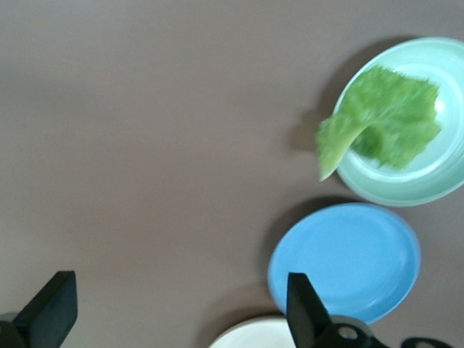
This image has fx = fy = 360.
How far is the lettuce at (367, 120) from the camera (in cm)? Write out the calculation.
Actual span ≈ 13.9 cm
Endpoints: (319, 127), (435, 111)
Span in the image = sqrt((435 - 319)^2 + (127 - 111)^2) = 117 px
Distance from the camera = focal length * actual span / span in the image = 360 * 13.9 / 117 = 42.8 cm
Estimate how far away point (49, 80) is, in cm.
42.8
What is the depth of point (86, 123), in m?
0.443
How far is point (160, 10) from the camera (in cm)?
40.1
